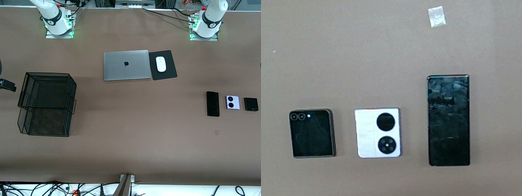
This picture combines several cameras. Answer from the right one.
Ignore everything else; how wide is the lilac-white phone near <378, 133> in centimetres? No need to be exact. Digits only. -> 8
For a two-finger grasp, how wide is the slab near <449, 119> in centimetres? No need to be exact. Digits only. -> 7
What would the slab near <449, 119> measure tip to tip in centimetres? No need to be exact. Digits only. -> 15
